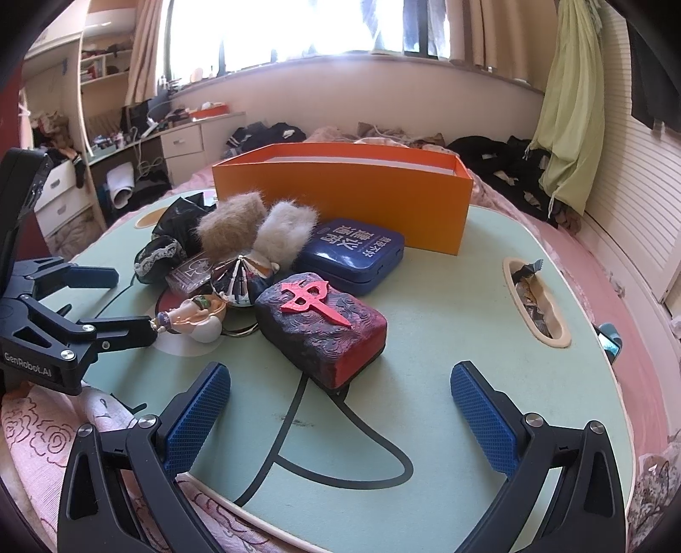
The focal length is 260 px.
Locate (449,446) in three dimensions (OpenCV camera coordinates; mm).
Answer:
(46, 66, 95)

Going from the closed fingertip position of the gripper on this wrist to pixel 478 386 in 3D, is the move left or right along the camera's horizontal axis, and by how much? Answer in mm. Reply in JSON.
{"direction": "right", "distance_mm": 51}

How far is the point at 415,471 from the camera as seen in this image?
3.39 inches

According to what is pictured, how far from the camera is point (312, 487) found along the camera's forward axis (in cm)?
8.0

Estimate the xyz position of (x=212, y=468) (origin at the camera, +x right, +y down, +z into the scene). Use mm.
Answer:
(-55, 72, 82)

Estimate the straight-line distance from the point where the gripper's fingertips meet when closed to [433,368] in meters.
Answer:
0.046

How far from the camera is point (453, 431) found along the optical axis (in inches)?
3.97

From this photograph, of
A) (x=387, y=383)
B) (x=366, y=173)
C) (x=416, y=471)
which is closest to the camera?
(x=416, y=471)

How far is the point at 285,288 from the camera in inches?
5.14

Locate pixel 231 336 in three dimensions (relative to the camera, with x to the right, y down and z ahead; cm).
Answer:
(-6.4, 2.4, 14.0)

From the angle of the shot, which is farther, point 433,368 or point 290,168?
point 290,168

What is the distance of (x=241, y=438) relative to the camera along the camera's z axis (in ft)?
0.310

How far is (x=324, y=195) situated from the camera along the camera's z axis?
215 mm

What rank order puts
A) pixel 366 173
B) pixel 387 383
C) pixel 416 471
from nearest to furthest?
pixel 416 471
pixel 387 383
pixel 366 173

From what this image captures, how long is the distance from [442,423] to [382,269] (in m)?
0.107

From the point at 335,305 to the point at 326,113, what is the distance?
132.3 cm

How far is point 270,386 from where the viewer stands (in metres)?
0.117

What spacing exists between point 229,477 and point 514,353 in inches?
6.68

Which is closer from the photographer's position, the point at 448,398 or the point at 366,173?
the point at 448,398

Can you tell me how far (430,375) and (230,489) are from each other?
0.355 feet

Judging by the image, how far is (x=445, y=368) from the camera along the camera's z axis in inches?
5.10

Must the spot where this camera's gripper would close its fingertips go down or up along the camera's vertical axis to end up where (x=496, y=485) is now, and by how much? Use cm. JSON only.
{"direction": "down", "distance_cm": 4.5}

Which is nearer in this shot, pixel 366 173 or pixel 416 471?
pixel 416 471

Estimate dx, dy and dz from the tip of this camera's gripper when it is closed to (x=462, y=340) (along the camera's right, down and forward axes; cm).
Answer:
(7.1, -0.9, 1.8)

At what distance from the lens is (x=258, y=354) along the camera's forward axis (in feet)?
0.430

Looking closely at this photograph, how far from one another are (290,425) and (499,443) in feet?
0.273

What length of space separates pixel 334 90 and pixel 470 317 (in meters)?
1.325
